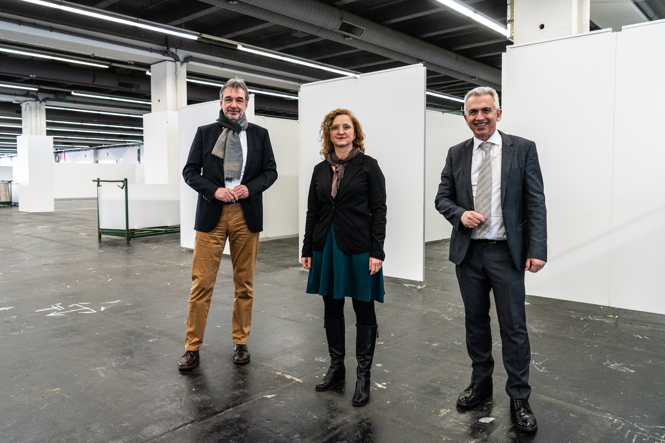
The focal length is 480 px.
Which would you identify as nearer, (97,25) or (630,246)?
(630,246)

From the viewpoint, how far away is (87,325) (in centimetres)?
379

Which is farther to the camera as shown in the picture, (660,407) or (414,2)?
(414,2)

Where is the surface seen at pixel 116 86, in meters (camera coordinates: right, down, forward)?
(-5.86, -3.67, 12.91)

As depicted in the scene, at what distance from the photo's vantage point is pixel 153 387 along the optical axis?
104 inches

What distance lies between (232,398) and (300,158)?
3.78 m

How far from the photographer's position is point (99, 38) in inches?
378

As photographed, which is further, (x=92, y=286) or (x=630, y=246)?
(x=92, y=286)

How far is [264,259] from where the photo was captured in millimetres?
6887

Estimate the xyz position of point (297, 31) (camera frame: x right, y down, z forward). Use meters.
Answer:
(-0.73, -3.92, 9.84)

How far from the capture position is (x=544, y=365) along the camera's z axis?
2.95 m

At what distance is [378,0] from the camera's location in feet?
26.6

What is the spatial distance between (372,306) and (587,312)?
8.69 ft

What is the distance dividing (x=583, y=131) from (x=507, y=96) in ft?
2.23

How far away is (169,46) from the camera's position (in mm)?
10138

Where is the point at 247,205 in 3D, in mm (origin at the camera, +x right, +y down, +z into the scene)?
(-512, -99, 2886)

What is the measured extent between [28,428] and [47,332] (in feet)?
5.27

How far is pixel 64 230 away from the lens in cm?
1058

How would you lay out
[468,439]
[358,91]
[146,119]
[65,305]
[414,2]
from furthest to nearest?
[146,119] > [414,2] > [358,91] > [65,305] > [468,439]

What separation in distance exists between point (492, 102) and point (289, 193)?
6.64 metres

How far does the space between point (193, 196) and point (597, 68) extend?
17.6 ft

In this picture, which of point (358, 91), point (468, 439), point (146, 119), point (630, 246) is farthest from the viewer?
point (146, 119)

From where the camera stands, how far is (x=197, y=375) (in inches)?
111
